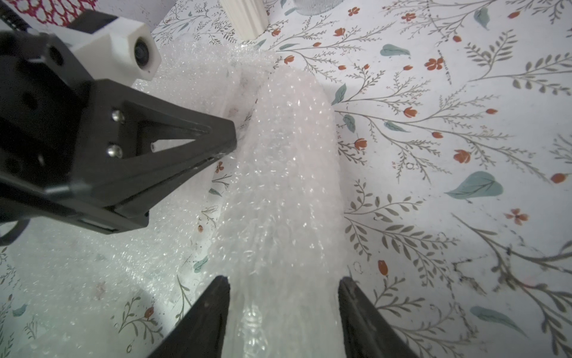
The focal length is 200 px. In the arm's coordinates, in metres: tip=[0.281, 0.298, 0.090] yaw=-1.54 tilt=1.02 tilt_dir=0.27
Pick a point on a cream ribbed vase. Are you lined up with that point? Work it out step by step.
Cream ribbed vase: at (247, 15)
Spot straight below the gripper: (317, 293)
Gap right in the picture ≈ -0.072 m
Gap up in the picture ≈ 0.343 m
Picture right, in the arm's axes = (cos(yaw), sin(yaw)) = (cos(-1.54), sin(-1.54)) = (0.031, -1.000)
Picture up, in the arm's axes = (-sin(yaw), cos(yaw)) = (1.000, 0.031)
Move = gap right × picture right + gap up × picture up = -0.072 × (0.031, -1.000) + 0.343 × (1.000, 0.031) = (0.341, 0.083) m
Target = tip + move = (0.281, 0.298) + (0.341, 0.083) = (0.622, 0.381) m
Length of the move = √(0.341² + 0.083²) = 0.351 m
Lined up (within 0.02 m)? 0.351 ≥ 0.02, so no
